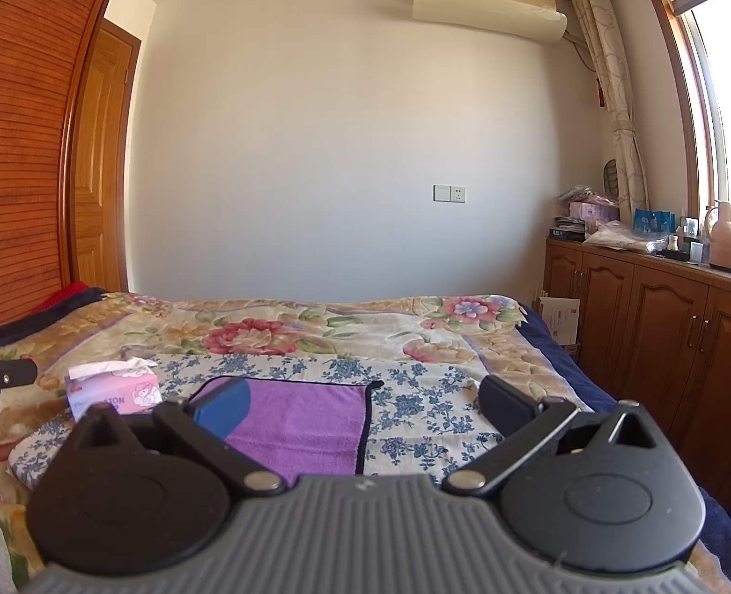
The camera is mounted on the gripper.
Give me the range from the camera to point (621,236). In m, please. 1.16
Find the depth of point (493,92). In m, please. 1.60
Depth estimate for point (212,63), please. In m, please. 1.57
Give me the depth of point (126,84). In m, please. 1.48
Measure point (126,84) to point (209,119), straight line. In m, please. 0.72
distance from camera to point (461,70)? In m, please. 1.57
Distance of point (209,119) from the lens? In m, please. 1.66
